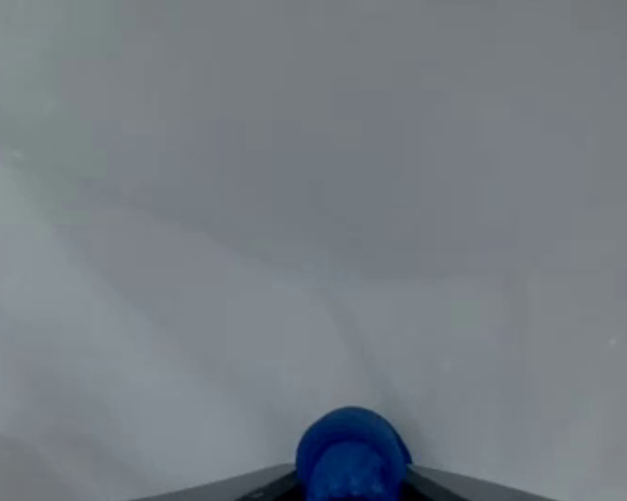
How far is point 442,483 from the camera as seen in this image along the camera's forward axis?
0.203 feet

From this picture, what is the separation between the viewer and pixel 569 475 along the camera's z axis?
5.9cm

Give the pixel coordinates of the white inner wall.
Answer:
(416, 187)

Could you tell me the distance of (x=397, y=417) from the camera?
0.362 ft

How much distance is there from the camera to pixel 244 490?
0.215 ft
